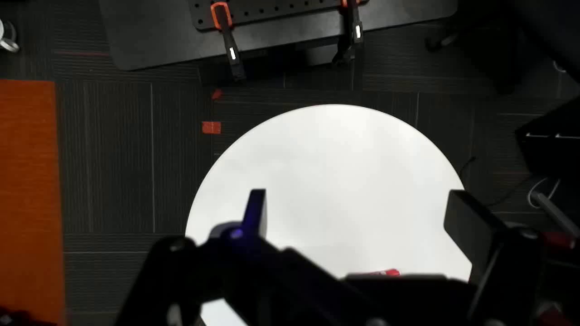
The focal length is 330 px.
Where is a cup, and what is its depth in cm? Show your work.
Pixel: (9, 44)
Endpoints: (9, 21), (9, 51)
Apparent size = 51 - 21 = 30 px
Actual size: about 10.7 cm
Depth = focal length * actual size / apparent size = 330 * 10.7 / 30 = 117.7 cm
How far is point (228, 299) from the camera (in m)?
0.116
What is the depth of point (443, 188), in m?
0.687
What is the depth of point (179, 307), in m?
0.086
